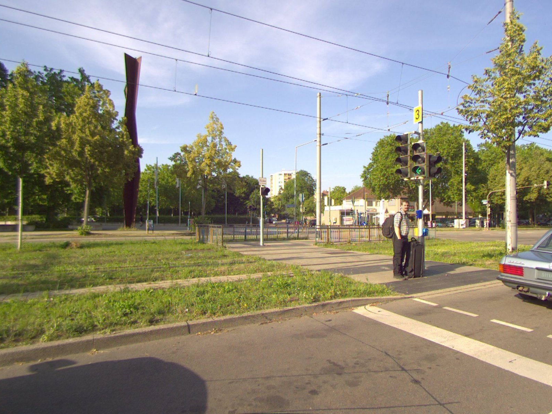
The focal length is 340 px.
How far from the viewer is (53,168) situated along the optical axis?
24264 millimetres

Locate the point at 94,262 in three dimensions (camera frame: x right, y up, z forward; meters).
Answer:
(-5.06, -1.49, 9.52)

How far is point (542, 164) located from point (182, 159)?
58.4 metres

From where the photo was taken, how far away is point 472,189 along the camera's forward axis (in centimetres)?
5573

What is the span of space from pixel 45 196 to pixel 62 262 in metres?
28.9

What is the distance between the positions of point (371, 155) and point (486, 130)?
49.3m

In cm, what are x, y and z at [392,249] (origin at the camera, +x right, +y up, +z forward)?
(259, -92, 753)

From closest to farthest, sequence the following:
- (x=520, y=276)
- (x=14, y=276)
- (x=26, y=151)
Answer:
(x=520, y=276), (x=14, y=276), (x=26, y=151)

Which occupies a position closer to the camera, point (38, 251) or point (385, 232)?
point (385, 232)

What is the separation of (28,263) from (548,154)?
277ft

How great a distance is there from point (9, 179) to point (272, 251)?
3138cm

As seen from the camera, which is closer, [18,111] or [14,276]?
[14,276]

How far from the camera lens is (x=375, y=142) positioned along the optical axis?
6300cm

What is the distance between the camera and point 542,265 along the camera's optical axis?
4852 mm

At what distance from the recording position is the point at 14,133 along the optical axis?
11809 millimetres

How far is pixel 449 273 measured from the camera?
26.3ft

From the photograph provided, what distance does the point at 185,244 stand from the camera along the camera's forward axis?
14.5 m

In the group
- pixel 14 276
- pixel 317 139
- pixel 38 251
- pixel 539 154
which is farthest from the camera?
pixel 539 154

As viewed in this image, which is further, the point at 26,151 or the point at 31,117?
the point at 26,151

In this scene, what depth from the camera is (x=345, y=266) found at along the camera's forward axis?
871cm

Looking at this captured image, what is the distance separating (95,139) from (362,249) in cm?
2052

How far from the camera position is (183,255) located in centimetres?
1093

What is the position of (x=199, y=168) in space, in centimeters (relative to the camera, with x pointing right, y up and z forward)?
(-687, 333, 3080)
